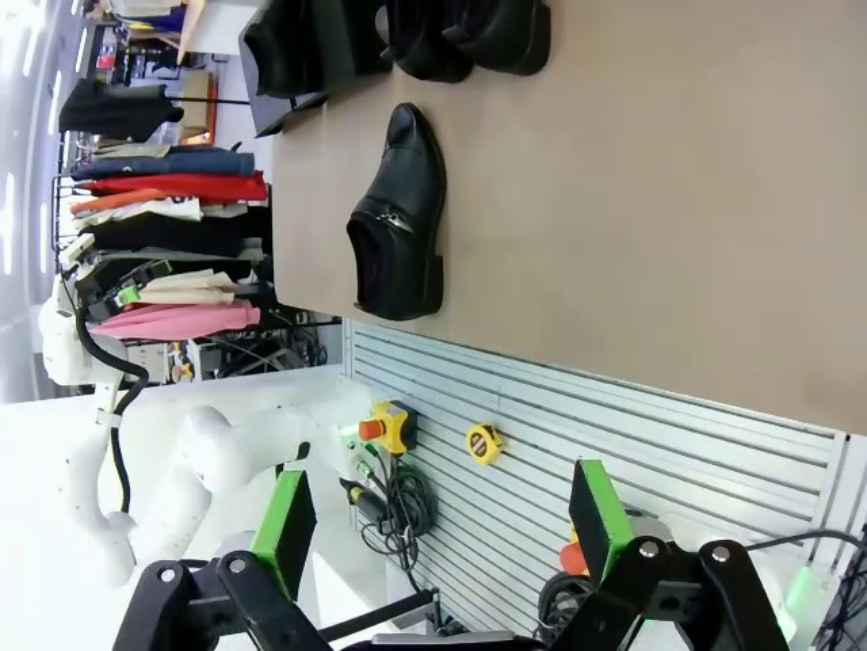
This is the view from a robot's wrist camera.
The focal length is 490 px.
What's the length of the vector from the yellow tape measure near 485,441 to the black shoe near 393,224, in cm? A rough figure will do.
Looks like 37 cm.
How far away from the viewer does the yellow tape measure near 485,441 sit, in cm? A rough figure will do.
Depth: 74 cm.
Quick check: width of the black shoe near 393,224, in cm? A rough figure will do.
Somewhere near 10 cm.
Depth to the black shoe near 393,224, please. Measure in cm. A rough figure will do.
About 55 cm from the camera.
